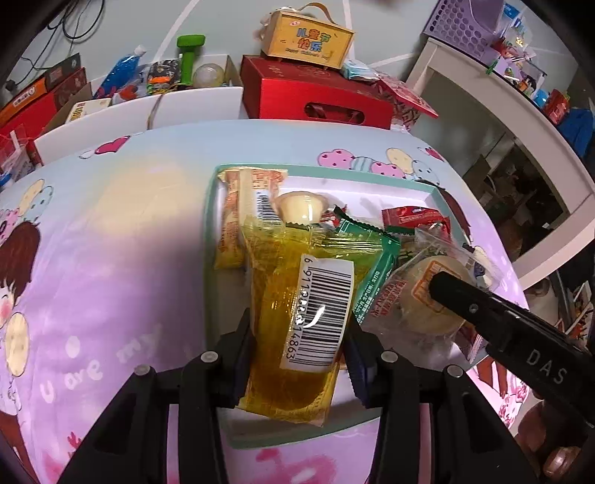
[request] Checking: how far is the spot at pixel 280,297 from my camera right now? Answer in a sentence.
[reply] In this image, the depth of the spot at pixel 280,297 is roughly 0.10 metres.
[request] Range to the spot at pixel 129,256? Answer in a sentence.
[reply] From the lens, the spot at pixel 129,256 is about 0.16 metres away.
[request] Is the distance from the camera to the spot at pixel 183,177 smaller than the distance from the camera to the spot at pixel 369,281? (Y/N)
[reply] N
